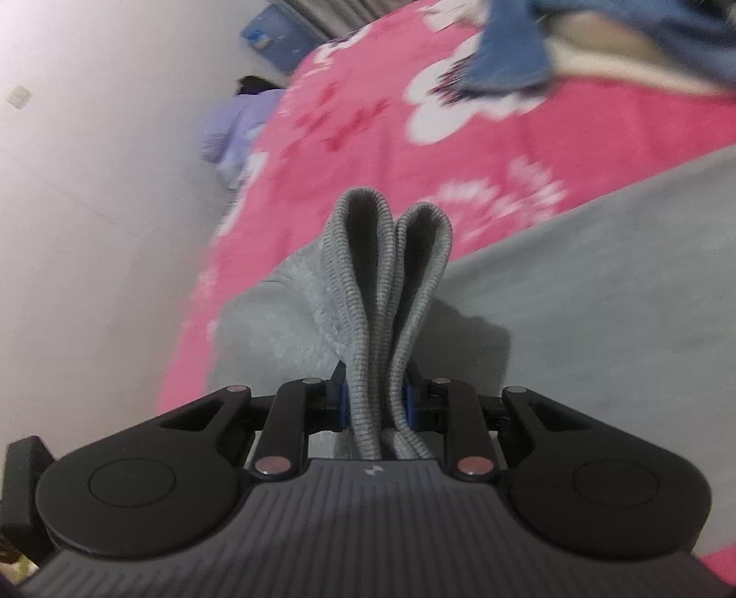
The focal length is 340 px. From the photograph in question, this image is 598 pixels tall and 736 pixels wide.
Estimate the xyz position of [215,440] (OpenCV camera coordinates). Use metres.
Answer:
(-0.034, 0.030, 0.063)

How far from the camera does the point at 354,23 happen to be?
1.238 m

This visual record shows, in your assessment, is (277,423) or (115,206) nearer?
(277,423)

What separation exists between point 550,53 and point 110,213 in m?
1.366

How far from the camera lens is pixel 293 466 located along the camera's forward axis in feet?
0.192

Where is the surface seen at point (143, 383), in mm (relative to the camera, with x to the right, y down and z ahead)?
(-883, 313, 1058)

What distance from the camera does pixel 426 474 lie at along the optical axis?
0.058 metres

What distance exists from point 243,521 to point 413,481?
0.100 ft

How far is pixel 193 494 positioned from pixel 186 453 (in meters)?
0.013

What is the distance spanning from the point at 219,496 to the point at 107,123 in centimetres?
151.8

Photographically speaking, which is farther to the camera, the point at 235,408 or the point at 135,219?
the point at 135,219

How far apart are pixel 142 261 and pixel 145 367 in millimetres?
406

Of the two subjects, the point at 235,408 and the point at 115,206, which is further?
the point at 115,206

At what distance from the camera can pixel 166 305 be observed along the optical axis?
3.790 feet

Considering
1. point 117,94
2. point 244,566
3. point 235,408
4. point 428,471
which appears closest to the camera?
point 244,566

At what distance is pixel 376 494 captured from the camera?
0.166 ft

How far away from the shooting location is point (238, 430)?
3.08 inches

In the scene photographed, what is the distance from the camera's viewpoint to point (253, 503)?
46 mm

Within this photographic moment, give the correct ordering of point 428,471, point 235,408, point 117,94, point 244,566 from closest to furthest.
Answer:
point 244,566, point 428,471, point 235,408, point 117,94

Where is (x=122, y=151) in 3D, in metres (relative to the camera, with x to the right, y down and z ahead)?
(-0.985, -0.584, 0.964)

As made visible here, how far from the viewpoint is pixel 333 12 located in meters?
1.193

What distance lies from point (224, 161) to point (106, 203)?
19.92 inches

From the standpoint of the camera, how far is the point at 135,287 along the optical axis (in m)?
1.053
